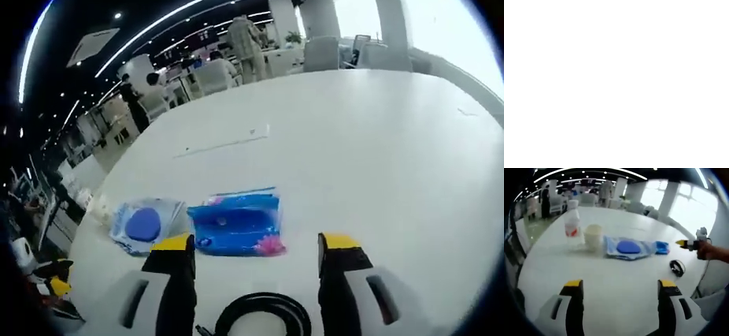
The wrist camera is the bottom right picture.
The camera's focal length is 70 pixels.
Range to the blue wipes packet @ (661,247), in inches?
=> 15
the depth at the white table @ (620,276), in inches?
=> 9
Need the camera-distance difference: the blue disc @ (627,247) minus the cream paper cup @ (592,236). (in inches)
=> 4
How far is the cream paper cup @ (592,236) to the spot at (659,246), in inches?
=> 13
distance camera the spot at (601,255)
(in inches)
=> 10
